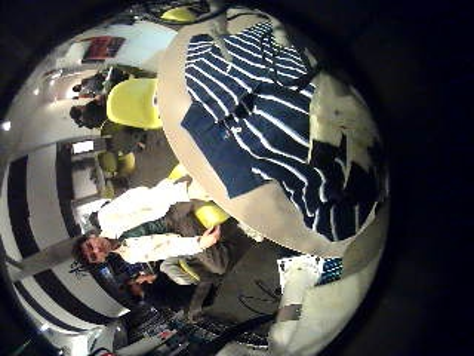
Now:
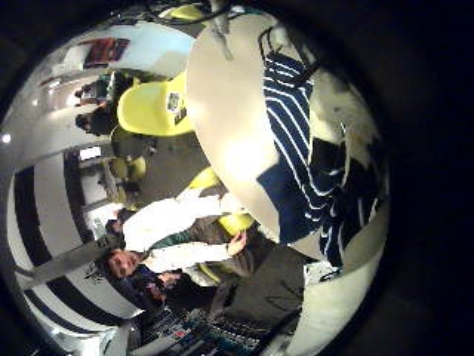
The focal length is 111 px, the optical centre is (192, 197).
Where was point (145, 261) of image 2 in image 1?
[119, 250]
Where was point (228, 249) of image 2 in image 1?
[200, 242]
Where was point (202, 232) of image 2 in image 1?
[176, 223]
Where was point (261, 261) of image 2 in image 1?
[237, 259]
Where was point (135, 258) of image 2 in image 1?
[106, 244]
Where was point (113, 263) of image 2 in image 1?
[85, 247]
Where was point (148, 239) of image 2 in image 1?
[121, 226]
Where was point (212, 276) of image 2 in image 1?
[192, 275]
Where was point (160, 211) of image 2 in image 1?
[135, 198]
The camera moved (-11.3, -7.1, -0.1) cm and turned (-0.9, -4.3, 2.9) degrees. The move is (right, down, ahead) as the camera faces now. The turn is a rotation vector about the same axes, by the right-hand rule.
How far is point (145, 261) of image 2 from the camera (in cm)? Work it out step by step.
Match in image 1: (119, 250)
Lens distortion: too large to triangulate
Depth ≈ 66.5 cm
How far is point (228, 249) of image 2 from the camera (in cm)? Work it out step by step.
Match in image 1: (200, 242)
Lens distortion: too large to triangulate
Depth ≈ 60.2 cm
